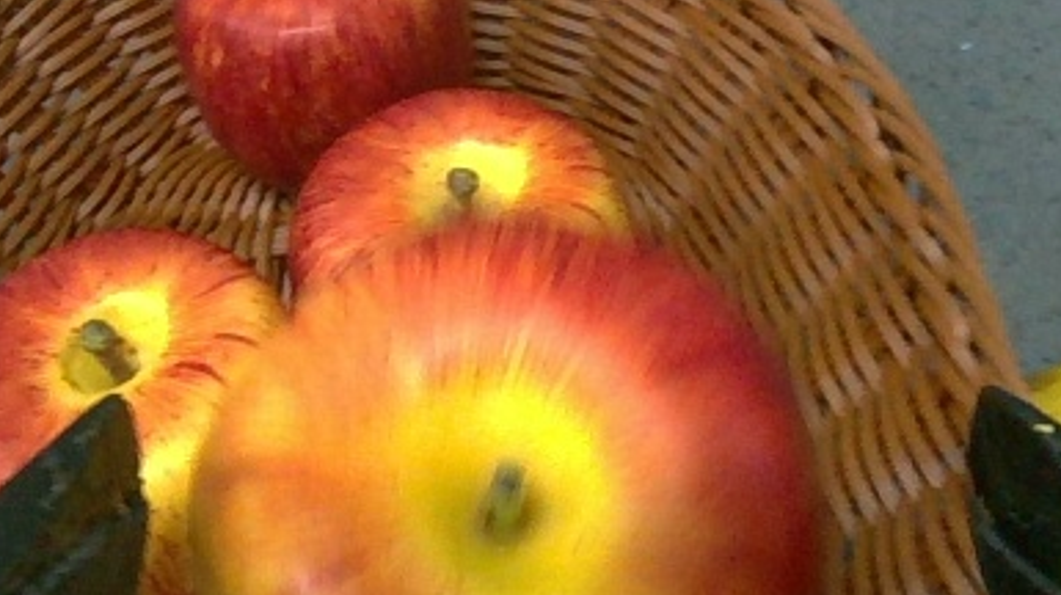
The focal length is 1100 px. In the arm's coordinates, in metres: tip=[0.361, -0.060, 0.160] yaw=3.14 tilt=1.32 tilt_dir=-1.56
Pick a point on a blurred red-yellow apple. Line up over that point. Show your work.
Blurred red-yellow apple: pixel (505, 530)
Spot straight below the gripper: (528, 407)
Offset right in the image: about -0.002 m
Offset up in the image: about -0.011 m
Image right, in the arm's axes = (cos(yaw), sin(yaw)) = (cos(3.14), sin(3.14)) = (-1.000, 0.002)
Image up, in the arm's axes = (-sin(yaw), cos(yaw)) = (-0.002, -1.000)
Move = offset right * image right + offset up * image up = -0.002 * (-1.000, 0.002) + (-0.011) * (-0.002, -1.000) = (0.002, 0.011) m
New position = tip + move = (0.361, -0.060) + (0.002, 0.011) = (0.363, -0.049) m
Distance to move = sqrt(0.002^2 + 0.011^2) = 0.011 m
Lined up to begin with (within 0.02 m)? 0.011 < 0.02, so yes
